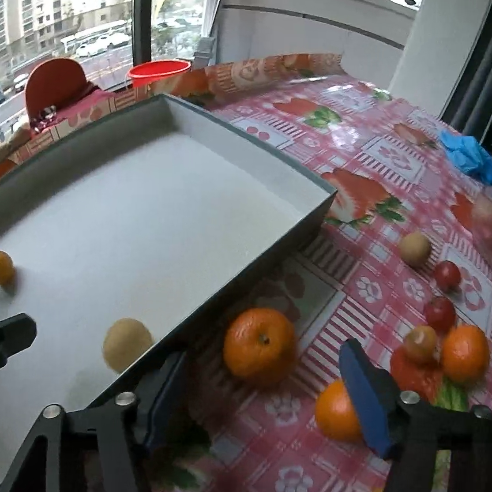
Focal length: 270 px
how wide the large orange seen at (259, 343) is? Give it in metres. 0.033
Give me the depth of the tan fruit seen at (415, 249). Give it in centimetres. 17.6
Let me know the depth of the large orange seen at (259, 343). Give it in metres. 0.114
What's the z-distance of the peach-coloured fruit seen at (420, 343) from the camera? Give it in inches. 5.5
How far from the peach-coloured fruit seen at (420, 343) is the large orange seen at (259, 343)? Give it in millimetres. 98
